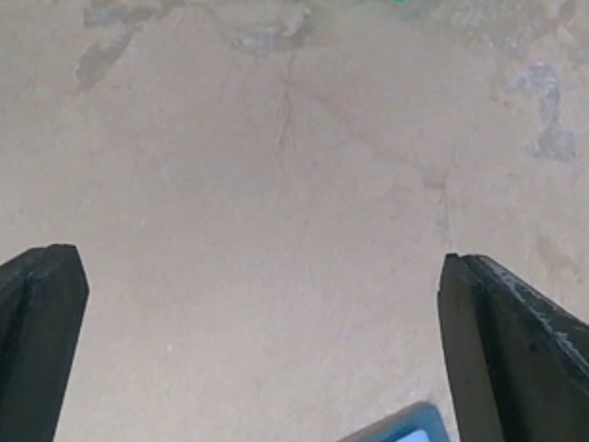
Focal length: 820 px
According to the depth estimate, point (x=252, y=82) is 15.5 inches from the camera.
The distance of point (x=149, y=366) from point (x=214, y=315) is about 1.4 inches.
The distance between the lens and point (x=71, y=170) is 14.4 inches.
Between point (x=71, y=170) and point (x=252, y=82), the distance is 3.7 inches.
